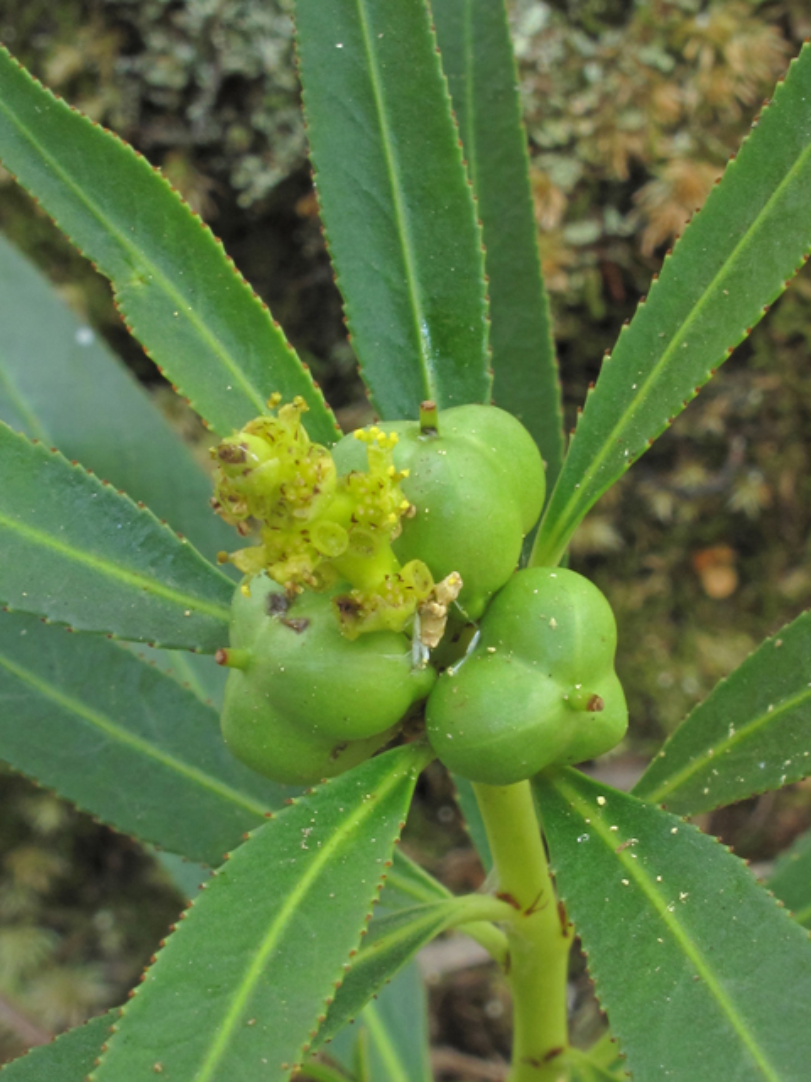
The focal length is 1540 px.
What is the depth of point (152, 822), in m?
0.108
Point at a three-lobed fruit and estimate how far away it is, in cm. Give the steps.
Location: (533, 683)
Opposite edges: (468, 778), (595, 587)
Size in the image = √((595 − 468)² + (778 − 587)²) = 229 px
Real size ≈ 1.2 cm
Distance = focal length × real size ÷ size in the image = 1540 × 1.2 ÷ 229 = 8.1 cm
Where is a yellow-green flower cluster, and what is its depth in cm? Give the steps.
Location: (320, 518)
Opposite edges: (235, 433), (413, 614)
Size in the image = √((413 − 235)² + (614 − 433)²) = 254 px
Real size ≈ 1.2 cm
Distance = focal length × real size ÷ size in the image = 1540 × 1.2 ÷ 254 = 7.3 cm
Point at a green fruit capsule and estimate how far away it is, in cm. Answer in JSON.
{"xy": [311, 685], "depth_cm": 7.8}
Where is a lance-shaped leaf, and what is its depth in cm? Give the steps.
Location: (397, 950)
Opposite edges: (315, 1042), (485, 895)
Size in the image = √((485 − 315)² + (1042 − 895)²) = 225 px
Real size ≈ 1.3 cm
Distance = focal length × real size ÷ size in the image = 1540 × 1.3 ÷ 225 = 8.9 cm
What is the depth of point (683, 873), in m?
0.081
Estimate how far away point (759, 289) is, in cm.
8.4
